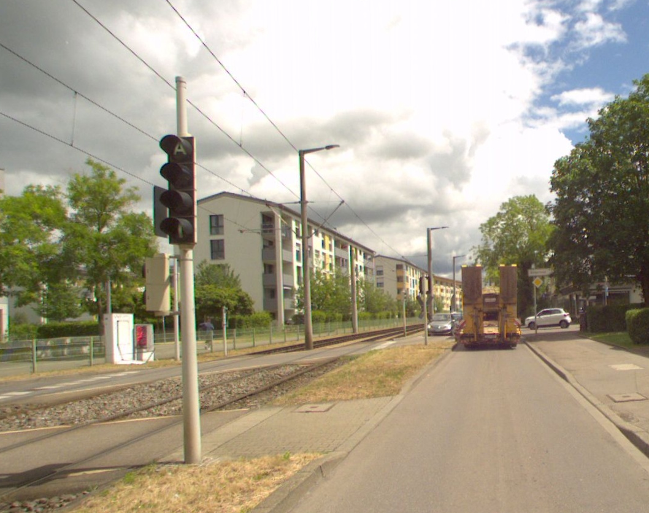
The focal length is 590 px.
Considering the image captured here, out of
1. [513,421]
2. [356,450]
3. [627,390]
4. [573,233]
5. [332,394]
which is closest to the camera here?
[356,450]

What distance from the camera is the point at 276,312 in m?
72.8

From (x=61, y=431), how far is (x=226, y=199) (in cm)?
6267

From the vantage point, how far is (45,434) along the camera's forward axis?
9133 millimetres

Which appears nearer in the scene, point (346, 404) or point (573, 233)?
point (346, 404)

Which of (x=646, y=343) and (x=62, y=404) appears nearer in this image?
(x=62, y=404)

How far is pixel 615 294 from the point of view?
48251mm

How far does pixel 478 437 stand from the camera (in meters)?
6.81

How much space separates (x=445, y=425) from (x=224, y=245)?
64.5 meters

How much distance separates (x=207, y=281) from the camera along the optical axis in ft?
192

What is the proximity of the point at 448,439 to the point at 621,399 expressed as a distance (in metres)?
3.81

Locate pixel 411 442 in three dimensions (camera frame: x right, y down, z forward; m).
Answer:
(1.07, 2.19, 6.95)

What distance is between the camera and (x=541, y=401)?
30.1 ft

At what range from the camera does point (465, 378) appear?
13.3m

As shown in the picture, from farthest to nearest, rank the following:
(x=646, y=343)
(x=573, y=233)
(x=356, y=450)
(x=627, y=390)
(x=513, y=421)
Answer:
(x=573, y=233)
(x=646, y=343)
(x=627, y=390)
(x=513, y=421)
(x=356, y=450)

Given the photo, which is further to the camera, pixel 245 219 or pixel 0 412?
pixel 245 219

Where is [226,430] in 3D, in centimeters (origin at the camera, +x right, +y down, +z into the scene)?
(-120, 231, 837)

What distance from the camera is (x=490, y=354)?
20.7 meters

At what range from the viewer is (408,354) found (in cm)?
2074

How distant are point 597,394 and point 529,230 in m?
44.8

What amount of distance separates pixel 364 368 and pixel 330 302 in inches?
1731

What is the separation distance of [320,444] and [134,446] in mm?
2341

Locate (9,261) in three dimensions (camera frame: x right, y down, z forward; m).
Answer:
(-11.43, 0.36, 26.82)
